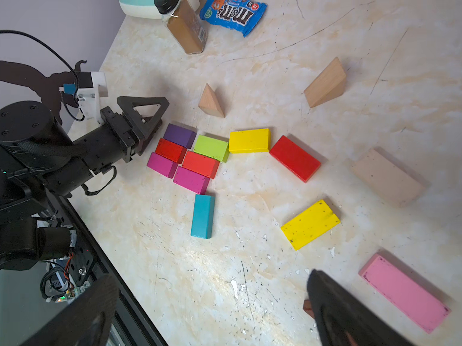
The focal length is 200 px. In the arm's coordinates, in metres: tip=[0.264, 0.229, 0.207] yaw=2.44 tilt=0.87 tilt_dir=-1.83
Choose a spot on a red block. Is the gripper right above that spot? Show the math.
Red block: pixel (294, 158)
Going straight down, the gripper lands at: (279, 254)
Gap right in the image ≈ 0.032 m
Gap up in the image ≈ 0.116 m
Image right, in the arm's axes = (cos(yaw), sin(yaw)) = (cos(2.44), sin(2.44)) = (-0.764, 0.645)
Image up, in the arm's axes = (-sin(yaw), cos(yaw)) = (-0.645, -0.764)
Move = gap right * image right + gap up * image up = 0.032 * (-0.764, 0.645) + 0.116 * (-0.645, -0.764) = (-0.099, -0.068) m
Target = tip + move = (0.264, 0.229) + (-0.099, -0.068) = (0.165, 0.161) m
Distance to move = sqrt((-0.099)^2 + (-0.068)^2) = 0.120 m
Lined up (within 0.02 m)? 0.120 >= 0.02, so no
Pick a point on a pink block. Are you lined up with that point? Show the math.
Pink block: pixel (416, 303)
Going straight down, the gripper lands at: (279, 254)
Gap right in the image ≈ 0.123 m
Gap up in the image ≈ -0.034 m
Image right, in the arm's axes = (cos(yaw), sin(yaw)) = (cos(2.44), sin(2.44)) = (-0.764, 0.645)
Image up, in the arm's axes = (-sin(yaw), cos(yaw)) = (-0.645, -0.764)
Move = gap right * image right + gap up * image up = 0.123 * (-0.764, 0.645) + (-0.034) * (-0.645, -0.764) = (-0.072, 0.105) m
Target = tip + move = (0.264, 0.229) + (-0.072, 0.105) = (0.192, 0.334) m
Distance to move = sqrt((-0.072)^2 + 0.105^2) = 0.127 m
Lined up (within 0.02 m)? 0.127 >= 0.02, so no
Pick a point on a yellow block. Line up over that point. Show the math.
Yellow block: pixel (318, 218)
Going straight down, the gripper lands at: (279, 254)
Gap right in the image ≈ 0.050 m
Gap up in the image ≈ 0.041 m
Image right, in the arm's axes = (cos(yaw), sin(yaw)) = (cos(2.44), sin(2.44)) = (-0.764, 0.645)
Image up, in the arm's axes = (-sin(yaw), cos(yaw)) = (-0.645, -0.764)
Move = gap right * image right + gap up * image up = 0.050 * (-0.764, 0.645) + 0.041 * (-0.645, -0.764) = (-0.065, 0.001) m
Target = tip + move = (0.264, 0.229) + (-0.065, 0.001) = (0.199, 0.230) m
Distance to move = sqrt((-0.065)^2 + 0.001^2) = 0.065 m
Lined up before moving (within 0.02 m)? 0.065 >= 0.02, so no
